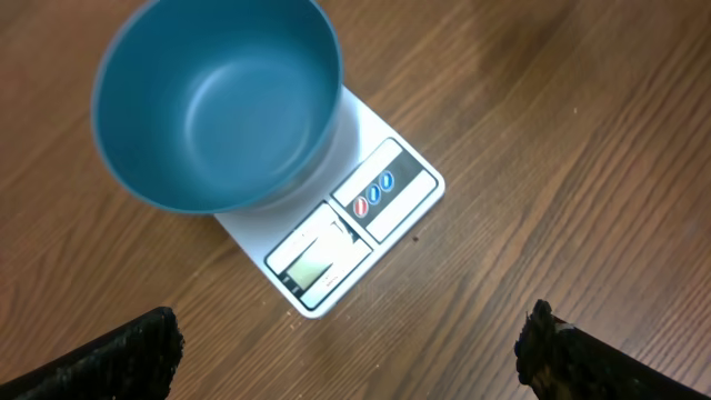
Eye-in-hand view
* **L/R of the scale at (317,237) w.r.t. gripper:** left
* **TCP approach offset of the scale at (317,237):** 169 mm
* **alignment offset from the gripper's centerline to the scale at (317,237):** 30 mm to the left, 77 mm down
